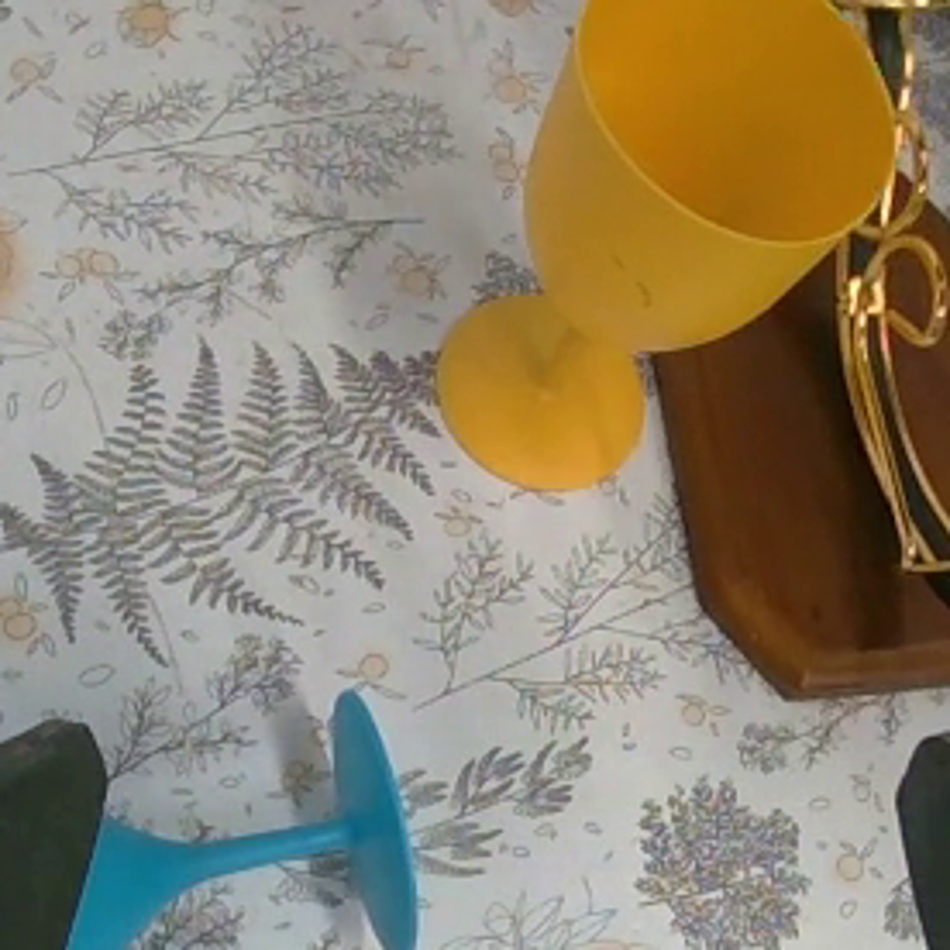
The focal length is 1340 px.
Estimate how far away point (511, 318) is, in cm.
46.7
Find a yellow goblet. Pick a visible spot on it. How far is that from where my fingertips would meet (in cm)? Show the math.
Where the fingertips would meet: pixel (482, 758), depth ≈ 14.9 cm
Yellow goblet: pixel (710, 149), depth ≈ 37.1 cm
Forward = object depth - fingertip depth = 37.1 - 14.9 = 22.2 cm
Right of the fingertips ≈ 5.8 cm
Down from the fingertips ≈ -14.1 cm
Total distance = √(forward² + right² + down²) = √(22.2² + 5.8² + (-14.1)²) = 26.9 cm
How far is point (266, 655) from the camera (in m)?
0.41
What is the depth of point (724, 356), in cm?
47.7
